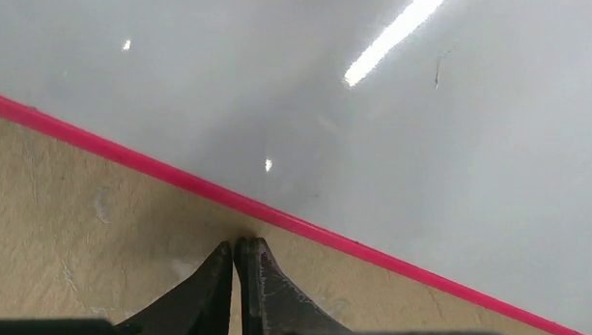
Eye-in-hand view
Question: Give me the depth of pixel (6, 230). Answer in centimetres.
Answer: 12.4 centimetres from the camera.

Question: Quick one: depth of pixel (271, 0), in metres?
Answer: I'd estimate 0.112 metres.

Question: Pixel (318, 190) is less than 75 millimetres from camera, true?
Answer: No

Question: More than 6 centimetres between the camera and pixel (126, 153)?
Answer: Yes

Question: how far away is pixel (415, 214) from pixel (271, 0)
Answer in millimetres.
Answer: I get 91 millimetres.

